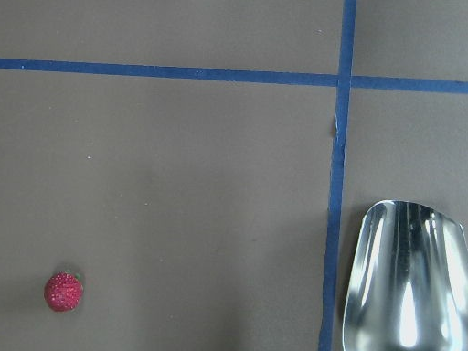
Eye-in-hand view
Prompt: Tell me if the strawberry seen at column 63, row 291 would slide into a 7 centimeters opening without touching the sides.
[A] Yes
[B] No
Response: [A]

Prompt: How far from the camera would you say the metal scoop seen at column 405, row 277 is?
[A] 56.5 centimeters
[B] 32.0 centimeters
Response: [B]

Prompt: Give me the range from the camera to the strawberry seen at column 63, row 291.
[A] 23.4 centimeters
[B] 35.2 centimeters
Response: [B]

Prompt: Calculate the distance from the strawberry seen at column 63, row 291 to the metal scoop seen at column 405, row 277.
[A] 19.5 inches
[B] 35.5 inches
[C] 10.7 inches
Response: [C]

